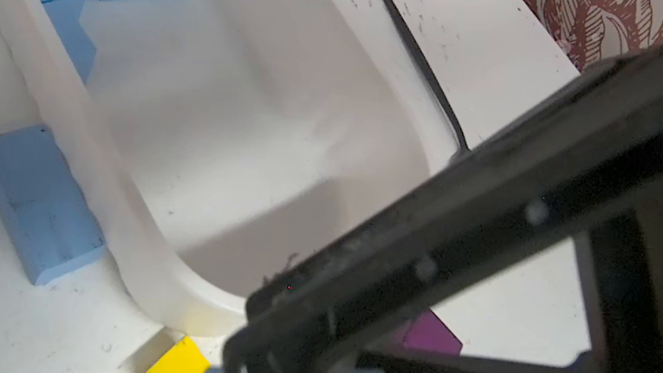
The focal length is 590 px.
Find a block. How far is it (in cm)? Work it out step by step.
Pixel: (48, 218)
Edge pixels: (9, 133), (72, 271)
Apparent span = √((72 − 9)² + (271 − 133)²) = 152 px
Actual span ≈ 6.3 cm
Depth = focal length × actual span / apparent span = 590 × 6.3 / 152 = 24.5 cm
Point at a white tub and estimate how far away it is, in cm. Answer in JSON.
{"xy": [238, 142], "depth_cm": 32.5}
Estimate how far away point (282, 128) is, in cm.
34.8
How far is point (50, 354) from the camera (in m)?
0.23
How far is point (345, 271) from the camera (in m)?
0.08
